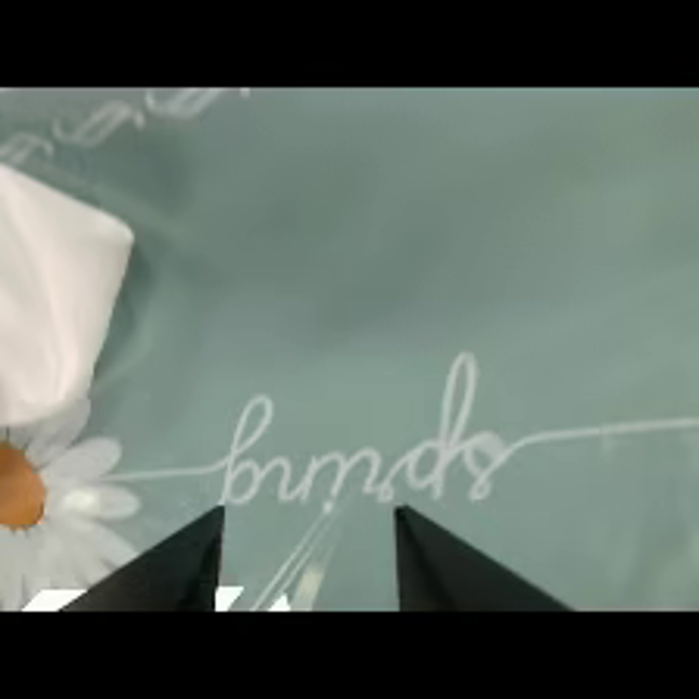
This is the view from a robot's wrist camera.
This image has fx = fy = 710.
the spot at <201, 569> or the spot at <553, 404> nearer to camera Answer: The spot at <201, 569>.
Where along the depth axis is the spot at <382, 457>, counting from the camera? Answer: 24.5 centimetres.
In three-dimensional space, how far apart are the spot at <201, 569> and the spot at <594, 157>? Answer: 14.7 centimetres.
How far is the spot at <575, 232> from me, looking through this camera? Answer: 19.9 centimetres.
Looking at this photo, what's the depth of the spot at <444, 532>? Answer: 17.5 centimetres.
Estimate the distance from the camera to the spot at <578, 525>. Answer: 22.6 centimetres.
